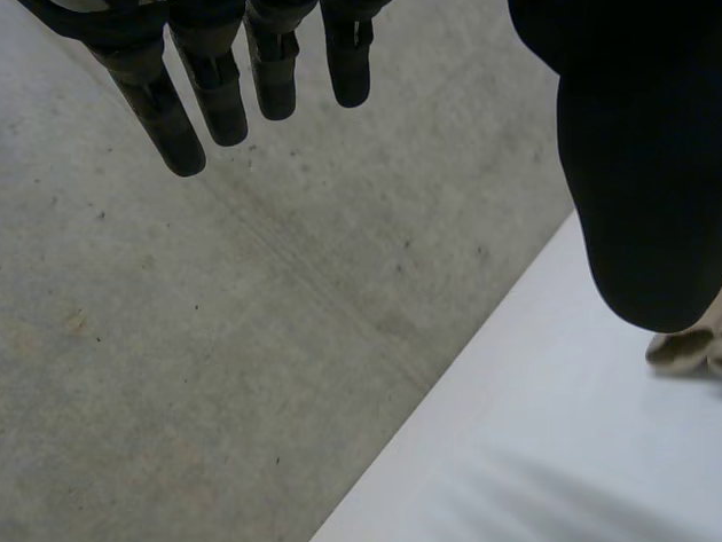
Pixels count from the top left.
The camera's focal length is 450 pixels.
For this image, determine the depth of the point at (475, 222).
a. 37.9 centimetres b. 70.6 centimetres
b. 70.6 centimetres

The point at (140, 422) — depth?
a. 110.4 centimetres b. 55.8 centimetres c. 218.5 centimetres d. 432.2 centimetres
b. 55.8 centimetres

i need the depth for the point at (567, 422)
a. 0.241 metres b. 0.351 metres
b. 0.351 metres

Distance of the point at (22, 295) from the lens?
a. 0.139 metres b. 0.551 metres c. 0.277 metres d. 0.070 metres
b. 0.551 metres

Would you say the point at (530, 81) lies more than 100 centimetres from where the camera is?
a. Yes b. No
b. No

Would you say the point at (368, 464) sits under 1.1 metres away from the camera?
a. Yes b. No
a. Yes

